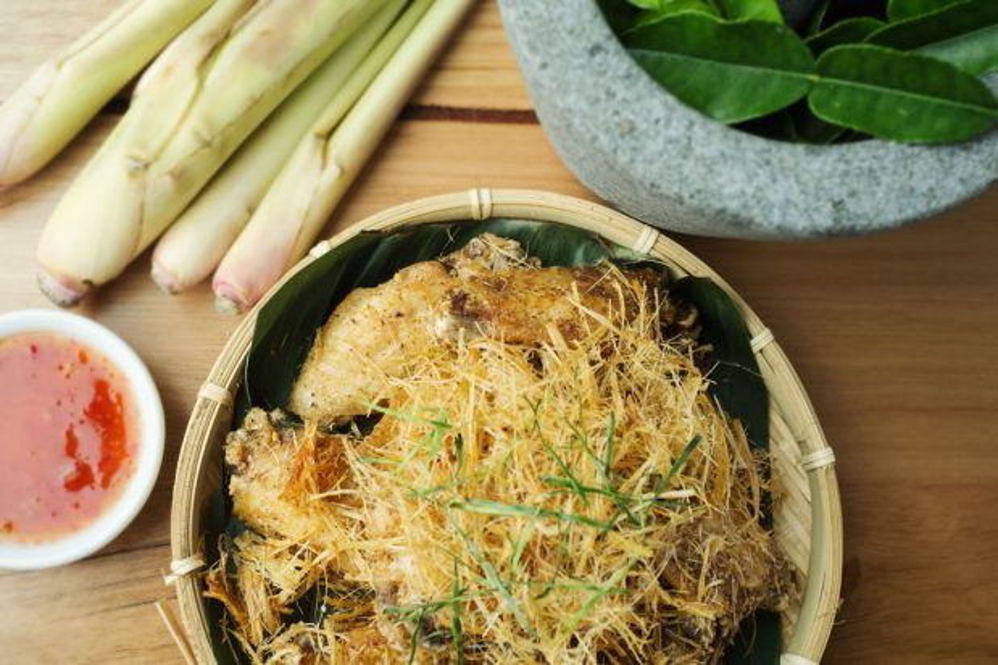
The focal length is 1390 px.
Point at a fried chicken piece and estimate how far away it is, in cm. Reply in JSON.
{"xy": [449, 315], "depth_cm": 40.3}
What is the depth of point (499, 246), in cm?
42.4
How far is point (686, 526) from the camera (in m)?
0.397
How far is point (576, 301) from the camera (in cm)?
40.5
